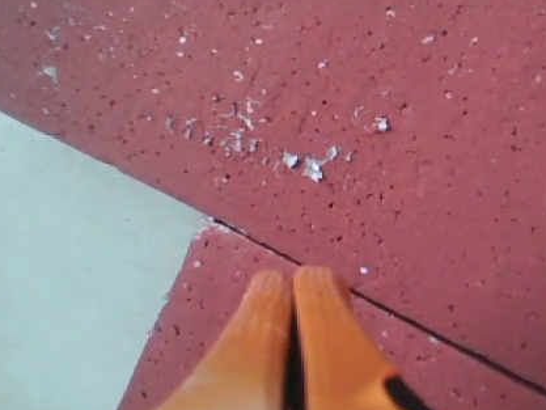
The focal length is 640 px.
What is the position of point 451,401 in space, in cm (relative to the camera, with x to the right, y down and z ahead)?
(5.0, 5.5, 18.7)

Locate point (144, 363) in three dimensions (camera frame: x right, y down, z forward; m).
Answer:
(-0.041, 0.050, 0.213)

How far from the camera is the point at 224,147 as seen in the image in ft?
0.672

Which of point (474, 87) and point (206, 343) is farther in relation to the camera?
point (206, 343)

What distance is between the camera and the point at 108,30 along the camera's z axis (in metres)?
0.215

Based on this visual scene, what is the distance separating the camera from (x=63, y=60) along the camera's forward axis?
0.220m

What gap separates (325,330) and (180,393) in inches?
0.93

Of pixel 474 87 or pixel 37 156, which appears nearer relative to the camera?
pixel 474 87

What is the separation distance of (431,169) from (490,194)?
18 millimetres

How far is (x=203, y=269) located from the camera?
20.7 centimetres

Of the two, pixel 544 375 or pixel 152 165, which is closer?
pixel 544 375

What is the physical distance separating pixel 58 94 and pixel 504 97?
14.5 cm

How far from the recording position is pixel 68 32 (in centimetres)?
22.0

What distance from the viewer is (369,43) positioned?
0.190 metres

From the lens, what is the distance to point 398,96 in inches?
7.42

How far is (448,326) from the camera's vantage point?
0.187 metres

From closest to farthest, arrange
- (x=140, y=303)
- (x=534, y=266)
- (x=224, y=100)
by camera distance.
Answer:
(x=534, y=266)
(x=224, y=100)
(x=140, y=303)

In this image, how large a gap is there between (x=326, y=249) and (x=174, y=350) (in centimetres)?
5.8

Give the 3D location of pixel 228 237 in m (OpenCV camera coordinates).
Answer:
(-0.014, 0.010, 0.204)

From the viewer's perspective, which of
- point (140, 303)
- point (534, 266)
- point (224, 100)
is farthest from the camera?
point (140, 303)

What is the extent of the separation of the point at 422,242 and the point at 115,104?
0.359 ft

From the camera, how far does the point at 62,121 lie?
221mm
